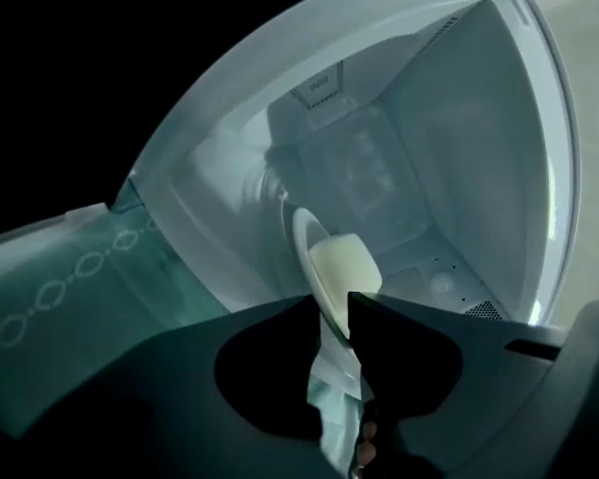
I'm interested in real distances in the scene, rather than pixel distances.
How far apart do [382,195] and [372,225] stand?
0.065m

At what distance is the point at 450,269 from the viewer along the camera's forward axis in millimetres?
229

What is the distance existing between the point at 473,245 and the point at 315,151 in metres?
0.302

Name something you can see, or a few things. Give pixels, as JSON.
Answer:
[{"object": "white microwave oven", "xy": [450, 133]}, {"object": "white round plate", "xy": [301, 246]}]

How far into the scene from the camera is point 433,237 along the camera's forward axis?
29.8 cm

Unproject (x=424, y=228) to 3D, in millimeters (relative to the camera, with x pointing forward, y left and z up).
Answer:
(318, -253, 15)

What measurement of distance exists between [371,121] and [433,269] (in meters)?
0.277

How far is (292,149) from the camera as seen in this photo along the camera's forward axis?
0.888ft

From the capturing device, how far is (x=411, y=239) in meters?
0.334

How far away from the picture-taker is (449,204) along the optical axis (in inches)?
8.72

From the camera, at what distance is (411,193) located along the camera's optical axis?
0.297 m

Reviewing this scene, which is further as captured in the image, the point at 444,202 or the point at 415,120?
the point at 444,202

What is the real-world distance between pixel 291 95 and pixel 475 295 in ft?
1.076

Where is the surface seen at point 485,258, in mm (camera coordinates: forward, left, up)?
(171, -245, -37)

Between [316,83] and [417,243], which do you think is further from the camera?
[417,243]

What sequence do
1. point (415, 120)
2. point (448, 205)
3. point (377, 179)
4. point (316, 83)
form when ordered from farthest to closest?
1. point (377, 179)
2. point (448, 205)
3. point (415, 120)
4. point (316, 83)

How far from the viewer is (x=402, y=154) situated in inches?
10.53

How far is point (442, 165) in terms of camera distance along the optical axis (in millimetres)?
191
